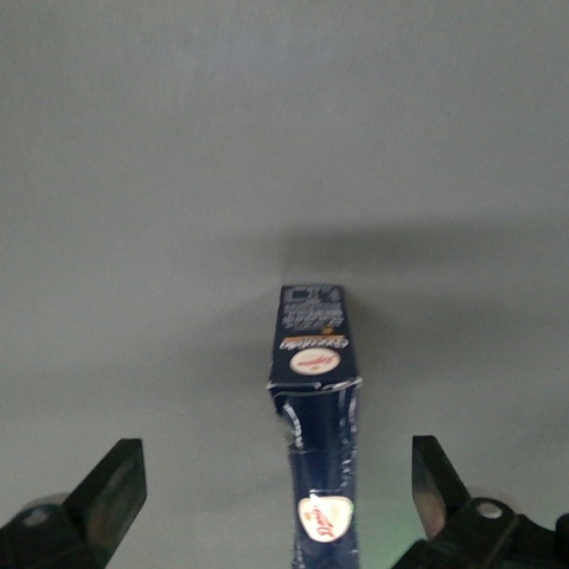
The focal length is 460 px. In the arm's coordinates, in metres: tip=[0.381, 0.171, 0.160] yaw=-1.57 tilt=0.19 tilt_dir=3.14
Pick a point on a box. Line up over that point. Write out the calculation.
Box: pixel (319, 415)
Spot straight below the gripper: (282, 347)
Error right in the picture: about 0.018 m
Error up in the picture: about -0.021 m
Picture right, in the arm's axes = (cos(yaw), sin(yaw)) = (cos(-1.57), sin(-1.57)) = (0.001, -1.000)
Picture up, in the arm's axes = (-sin(yaw), cos(yaw)) = (1.000, 0.001)
Move = error right * picture right + error up * picture up = 0.018 * (0.001, -1.000) + (-0.021) * (1.000, 0.001) = (-0.021, -0.018) m
Target = tip + move = (0.381, 0.171) + (-0.021, -0.018) = (0.360, 0.153) m
Length of the move = sqrt((-0.021)^2 + (-0.018)^2) = 0.028 m
Lined up before the move (within 0.02 m)? 0.028 >= 0.02, so no
